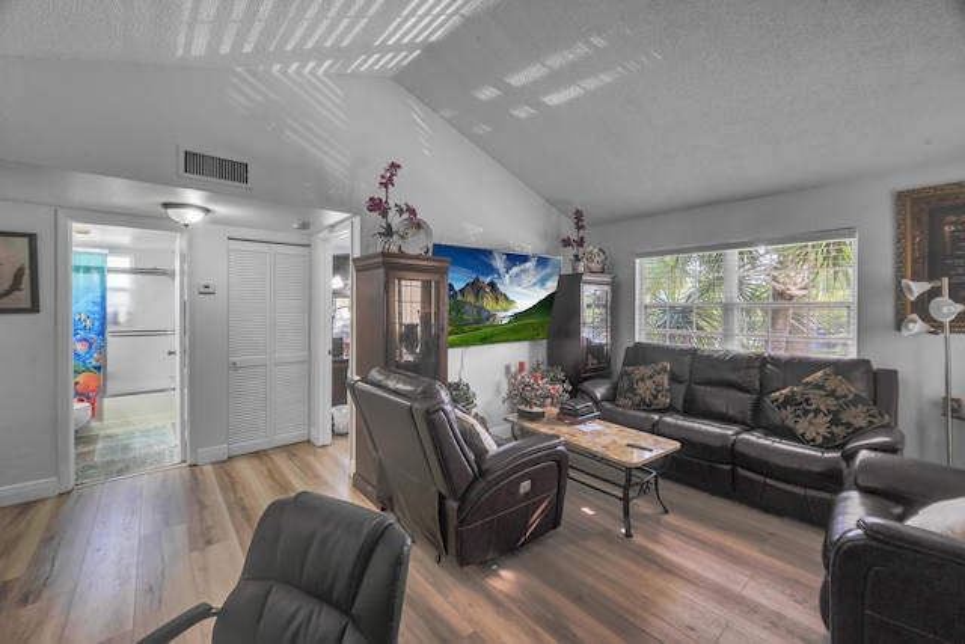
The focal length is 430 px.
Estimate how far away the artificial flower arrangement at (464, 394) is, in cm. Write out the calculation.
Edges: (451, 381), (472, 411)
Real size ~ 31.0 cm
Size in pixels = sqrt((472 - 451)**2 + (411 - 381)**2) = 37 px
Depth = focal length * real size / size in pixels = 430 * 31.0 / 37 = 360.3 cm
